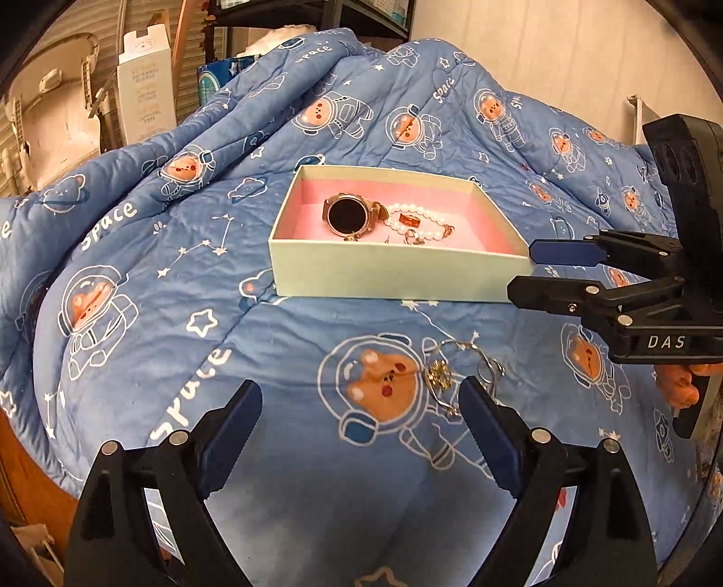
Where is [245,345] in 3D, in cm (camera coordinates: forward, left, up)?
(16.1, 7.2, -2.6)

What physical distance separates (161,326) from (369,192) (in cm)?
24.2

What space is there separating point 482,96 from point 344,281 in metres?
0.469

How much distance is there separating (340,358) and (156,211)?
26.1 cm

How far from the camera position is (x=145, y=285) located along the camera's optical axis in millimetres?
173

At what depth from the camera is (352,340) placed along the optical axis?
17.5 cm

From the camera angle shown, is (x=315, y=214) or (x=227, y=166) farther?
(x=227, y=166)

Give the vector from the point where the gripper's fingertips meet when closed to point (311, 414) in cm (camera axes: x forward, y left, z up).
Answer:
(0.7, 2.6, -2.4)

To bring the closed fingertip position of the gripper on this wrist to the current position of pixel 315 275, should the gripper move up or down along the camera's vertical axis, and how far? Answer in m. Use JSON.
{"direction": "up", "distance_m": 0.054}

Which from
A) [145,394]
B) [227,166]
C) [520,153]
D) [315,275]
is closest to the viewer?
[145,394]

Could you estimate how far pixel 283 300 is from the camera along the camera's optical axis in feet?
0.630

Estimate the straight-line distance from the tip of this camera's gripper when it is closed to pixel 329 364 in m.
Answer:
0.035

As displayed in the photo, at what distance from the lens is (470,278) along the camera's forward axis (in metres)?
0.192

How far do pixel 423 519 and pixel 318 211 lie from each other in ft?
0.927

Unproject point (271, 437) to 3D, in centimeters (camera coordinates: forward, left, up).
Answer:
(12.4, 4.5, -6.7)

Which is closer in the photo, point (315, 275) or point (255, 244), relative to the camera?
point (315, 275)

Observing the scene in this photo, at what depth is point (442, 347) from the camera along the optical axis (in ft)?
0.588

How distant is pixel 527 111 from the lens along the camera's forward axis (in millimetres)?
403

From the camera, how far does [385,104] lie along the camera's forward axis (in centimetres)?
34.1

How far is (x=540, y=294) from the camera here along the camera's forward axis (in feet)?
0.401

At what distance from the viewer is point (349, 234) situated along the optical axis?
251 mm

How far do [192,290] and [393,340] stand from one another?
0.152 m

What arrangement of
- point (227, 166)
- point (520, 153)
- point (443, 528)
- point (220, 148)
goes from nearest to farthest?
point (443, 528) → point (220, 148) → point (227, 166) → point (520, 153)

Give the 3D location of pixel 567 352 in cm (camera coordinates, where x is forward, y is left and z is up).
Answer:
(18.9, -17.9, -4.2)

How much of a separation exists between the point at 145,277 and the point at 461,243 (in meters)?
0.300

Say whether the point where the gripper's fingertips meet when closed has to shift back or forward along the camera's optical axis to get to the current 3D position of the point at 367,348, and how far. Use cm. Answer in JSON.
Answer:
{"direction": "forward", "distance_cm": 4.1}

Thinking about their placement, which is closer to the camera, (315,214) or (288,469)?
(288,469)
